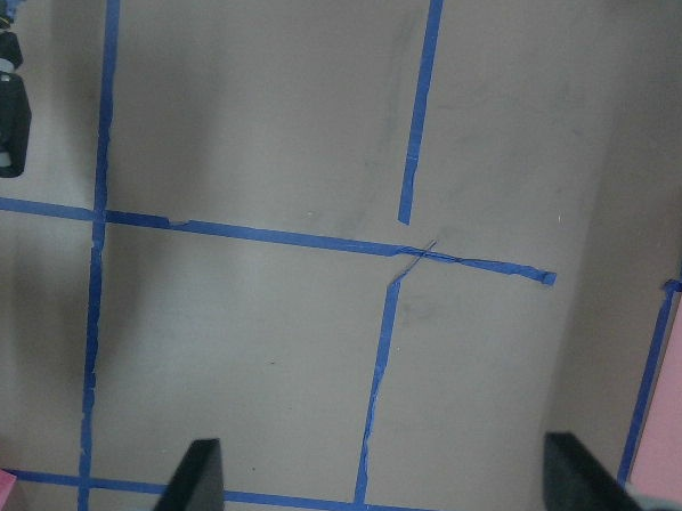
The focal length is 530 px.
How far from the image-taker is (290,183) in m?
0.422

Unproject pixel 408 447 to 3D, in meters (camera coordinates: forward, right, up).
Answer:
(0.467, 0.060, -0.170)

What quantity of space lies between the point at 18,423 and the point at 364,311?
311 mm

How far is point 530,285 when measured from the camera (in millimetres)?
445

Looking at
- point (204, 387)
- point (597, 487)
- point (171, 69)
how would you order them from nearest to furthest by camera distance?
point (597, 487)
point (171, 69)
point (204, 387)

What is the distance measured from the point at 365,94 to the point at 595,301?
0.260 meters

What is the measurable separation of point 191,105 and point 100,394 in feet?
0.828

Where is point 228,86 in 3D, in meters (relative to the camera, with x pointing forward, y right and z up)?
(0.408, -0.086, 0.130)

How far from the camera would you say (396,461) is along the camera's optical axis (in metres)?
0.469

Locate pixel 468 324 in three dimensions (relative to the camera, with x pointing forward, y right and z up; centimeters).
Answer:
(44.9, 10.8, -5.9)

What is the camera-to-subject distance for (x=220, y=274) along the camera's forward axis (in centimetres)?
43.3

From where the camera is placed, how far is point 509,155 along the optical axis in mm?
425

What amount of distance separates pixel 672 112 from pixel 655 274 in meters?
0.133

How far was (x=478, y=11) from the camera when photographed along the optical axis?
1.329 ft

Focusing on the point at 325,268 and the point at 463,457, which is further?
the point at 463,457

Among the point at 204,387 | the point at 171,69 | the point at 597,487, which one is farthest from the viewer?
the point at 204,387

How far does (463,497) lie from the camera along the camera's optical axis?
478 mm

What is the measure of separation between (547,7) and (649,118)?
0.121 meters

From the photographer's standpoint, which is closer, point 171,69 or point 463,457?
point 171,69

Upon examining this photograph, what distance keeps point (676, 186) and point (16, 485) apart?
61.7 cm

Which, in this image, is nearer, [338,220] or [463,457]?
[338,220]

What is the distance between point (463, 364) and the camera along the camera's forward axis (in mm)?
455

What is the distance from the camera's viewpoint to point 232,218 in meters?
0.426
